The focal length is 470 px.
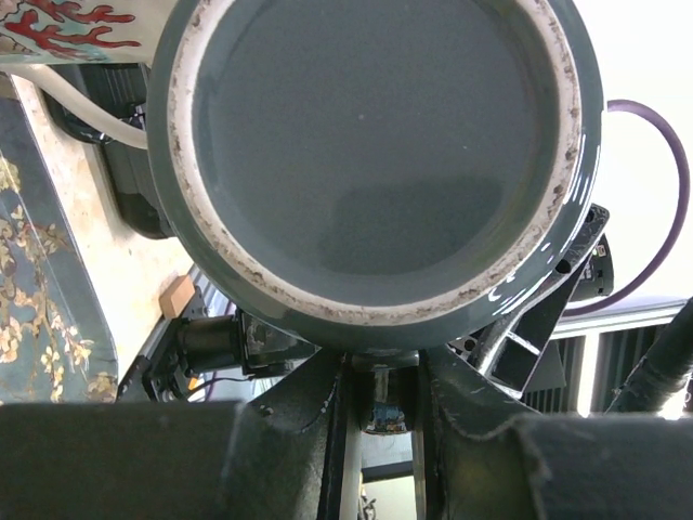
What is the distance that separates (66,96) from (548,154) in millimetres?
263

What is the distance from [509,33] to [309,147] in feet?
0.157

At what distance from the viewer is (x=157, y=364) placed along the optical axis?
0.473 m

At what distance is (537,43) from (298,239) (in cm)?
6.4

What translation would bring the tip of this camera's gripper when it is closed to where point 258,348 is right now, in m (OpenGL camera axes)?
(-0.108, -0.076, -0.370)

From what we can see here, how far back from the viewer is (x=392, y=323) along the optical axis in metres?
0.094

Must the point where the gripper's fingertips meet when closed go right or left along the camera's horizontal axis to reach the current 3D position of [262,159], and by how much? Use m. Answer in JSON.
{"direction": "left", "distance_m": 0.031}

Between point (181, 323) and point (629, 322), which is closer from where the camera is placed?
point (181, 323)

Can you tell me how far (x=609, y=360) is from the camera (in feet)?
10.858

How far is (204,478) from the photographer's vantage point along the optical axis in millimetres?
37

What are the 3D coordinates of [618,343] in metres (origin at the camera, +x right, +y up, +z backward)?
(1.969, -0.608, -3.211)

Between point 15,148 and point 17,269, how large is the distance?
0.241 ft

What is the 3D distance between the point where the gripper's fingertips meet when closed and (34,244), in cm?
27.5

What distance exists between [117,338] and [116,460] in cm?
43.2

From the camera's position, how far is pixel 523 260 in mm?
91

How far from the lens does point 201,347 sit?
20.90 inches

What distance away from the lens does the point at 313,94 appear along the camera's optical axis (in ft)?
0.326

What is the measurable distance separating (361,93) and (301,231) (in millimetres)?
32

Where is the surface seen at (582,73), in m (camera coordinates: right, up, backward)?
(0.047, 0.037, -0.088)

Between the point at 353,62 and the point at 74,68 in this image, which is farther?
the point at 74,68

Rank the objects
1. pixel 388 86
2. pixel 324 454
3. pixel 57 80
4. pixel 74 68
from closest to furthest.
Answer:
pixel 324 454
pixel 388 86
pixel 57 80
pixel 74 68

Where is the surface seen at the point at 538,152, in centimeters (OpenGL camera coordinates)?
(4.1, 2.3, -9.6)

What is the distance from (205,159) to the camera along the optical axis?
0.327ft

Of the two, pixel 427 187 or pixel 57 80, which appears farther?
pixel 57 80

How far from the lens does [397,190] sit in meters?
0.099

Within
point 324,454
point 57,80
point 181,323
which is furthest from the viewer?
point 181,323

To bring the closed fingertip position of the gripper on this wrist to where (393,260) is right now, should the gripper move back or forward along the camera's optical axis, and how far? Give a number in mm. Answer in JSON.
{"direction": "back", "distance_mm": 48}
